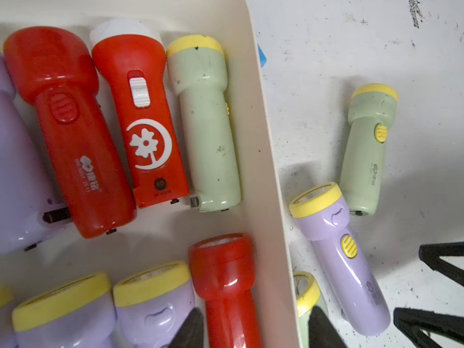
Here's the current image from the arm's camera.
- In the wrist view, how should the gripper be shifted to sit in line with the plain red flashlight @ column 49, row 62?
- Left by 0.122 meters, up by 0.076 meters.
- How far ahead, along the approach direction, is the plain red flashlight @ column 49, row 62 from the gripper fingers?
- 0.100 meters.
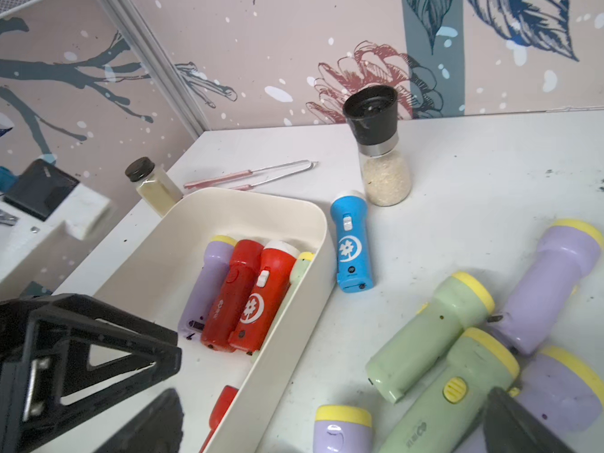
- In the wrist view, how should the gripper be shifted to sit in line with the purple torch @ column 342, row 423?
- Right by 0.006 meters, down by 0.131 meters.
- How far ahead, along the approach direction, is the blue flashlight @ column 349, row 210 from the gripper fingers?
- 0.276 meters.
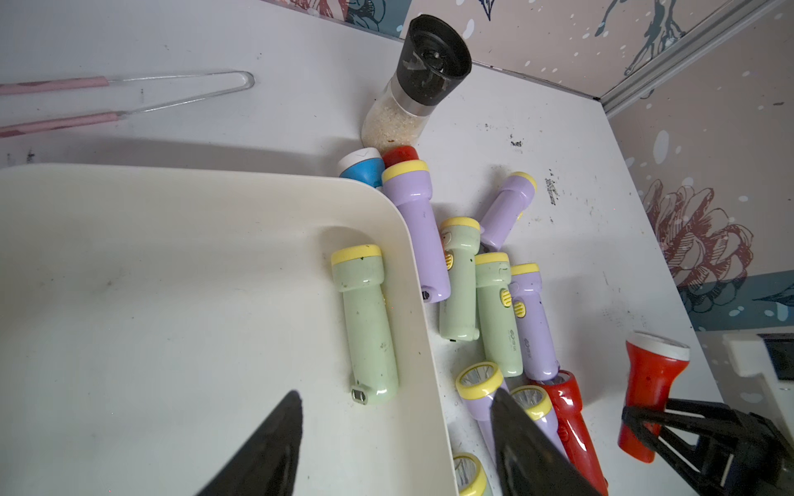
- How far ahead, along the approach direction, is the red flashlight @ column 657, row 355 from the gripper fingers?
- 0.131 meters.
